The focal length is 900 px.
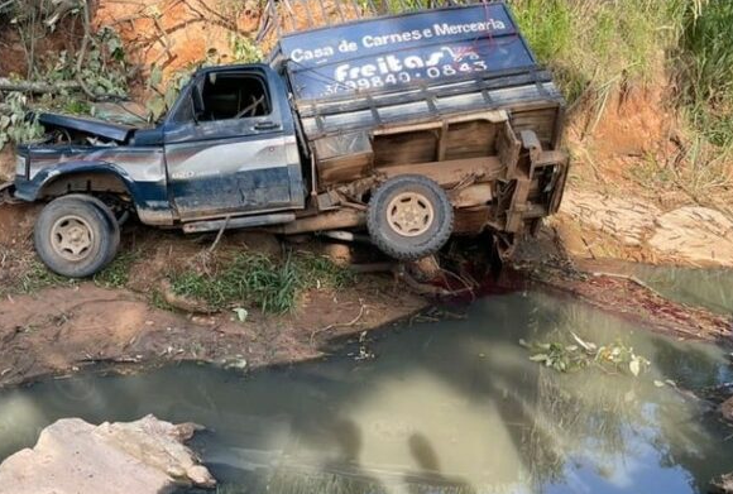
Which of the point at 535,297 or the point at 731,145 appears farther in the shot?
the point at 731,145

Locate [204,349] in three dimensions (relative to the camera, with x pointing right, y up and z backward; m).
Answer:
(-1.24, -0.78, -6.82)

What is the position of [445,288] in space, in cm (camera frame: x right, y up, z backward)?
(69, -37, -810)

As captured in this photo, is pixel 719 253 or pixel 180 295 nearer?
pixel 180 295

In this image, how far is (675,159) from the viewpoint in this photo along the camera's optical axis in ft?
37.3

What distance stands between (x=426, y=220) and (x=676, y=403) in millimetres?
2193

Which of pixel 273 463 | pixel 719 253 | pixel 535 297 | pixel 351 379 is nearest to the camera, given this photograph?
pixel 273 463

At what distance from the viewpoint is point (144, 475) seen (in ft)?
16.8

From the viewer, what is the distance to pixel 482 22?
742 centimetres

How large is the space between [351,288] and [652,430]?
8.93 feet

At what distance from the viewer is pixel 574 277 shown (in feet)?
28.5

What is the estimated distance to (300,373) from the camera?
6.66 m

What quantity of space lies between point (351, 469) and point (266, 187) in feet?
7.94

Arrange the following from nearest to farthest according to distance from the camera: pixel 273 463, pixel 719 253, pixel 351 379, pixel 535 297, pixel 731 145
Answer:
pixel 273 463 → pixel 351 379 → pixel 535 297 → pixel 719 253 → pixel 731 145

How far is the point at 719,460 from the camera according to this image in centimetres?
596

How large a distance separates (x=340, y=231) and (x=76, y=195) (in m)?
2.22

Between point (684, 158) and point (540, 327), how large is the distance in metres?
4.79

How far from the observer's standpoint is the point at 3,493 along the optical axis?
477 centimetres

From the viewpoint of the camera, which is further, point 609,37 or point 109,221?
point 609,37

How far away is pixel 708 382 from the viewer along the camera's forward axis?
6949 millimetres

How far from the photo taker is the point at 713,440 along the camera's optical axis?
6.19 metres

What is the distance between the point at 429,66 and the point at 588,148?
441 centimetres

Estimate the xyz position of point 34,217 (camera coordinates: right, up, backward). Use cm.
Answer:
(-287, 25, -759)
